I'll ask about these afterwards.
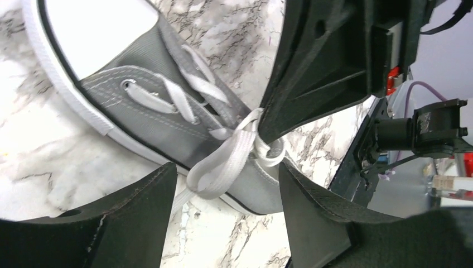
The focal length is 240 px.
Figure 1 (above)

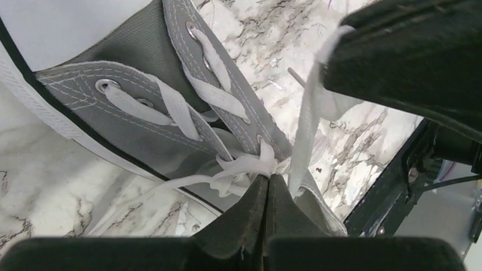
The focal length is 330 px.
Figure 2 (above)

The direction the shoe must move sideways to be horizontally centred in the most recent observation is right.
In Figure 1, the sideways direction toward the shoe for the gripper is left.
